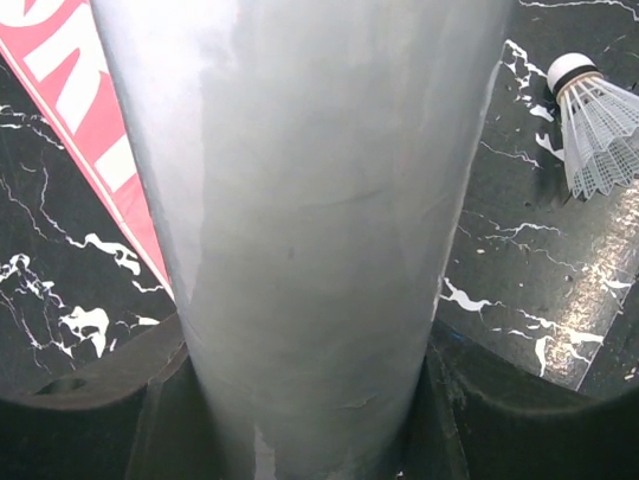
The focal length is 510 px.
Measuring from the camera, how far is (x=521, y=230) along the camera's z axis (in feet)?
1.003

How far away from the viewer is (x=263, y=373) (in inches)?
3.47

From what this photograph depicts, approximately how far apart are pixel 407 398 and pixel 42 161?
1.241 ft

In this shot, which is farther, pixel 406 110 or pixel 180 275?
pixel 180 275

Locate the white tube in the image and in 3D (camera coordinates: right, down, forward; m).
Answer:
(301, 178), at (-0.002, -0.008, 0.066)

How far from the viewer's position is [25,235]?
15.08 inches

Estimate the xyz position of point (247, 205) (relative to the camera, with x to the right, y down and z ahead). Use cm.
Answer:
(-1.0, -0.5, 6.9)

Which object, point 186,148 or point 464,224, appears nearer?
point 186,148

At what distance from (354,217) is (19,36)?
435 millimetres

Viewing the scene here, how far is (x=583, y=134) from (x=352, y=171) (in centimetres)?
28.8

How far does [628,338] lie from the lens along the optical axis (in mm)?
289

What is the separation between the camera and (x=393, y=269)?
78 millimetres

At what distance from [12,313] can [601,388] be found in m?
0.404

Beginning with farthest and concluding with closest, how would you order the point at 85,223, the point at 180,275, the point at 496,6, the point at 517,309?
the point at 85,223 → the point at 517,309 → the point at 180,275 → the point at 496,6

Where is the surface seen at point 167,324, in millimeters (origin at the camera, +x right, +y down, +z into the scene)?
(-36, 20, 121)

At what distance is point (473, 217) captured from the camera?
0.313 metres

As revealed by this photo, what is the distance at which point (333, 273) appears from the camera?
75 millimetres

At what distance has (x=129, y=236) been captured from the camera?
1.140ft
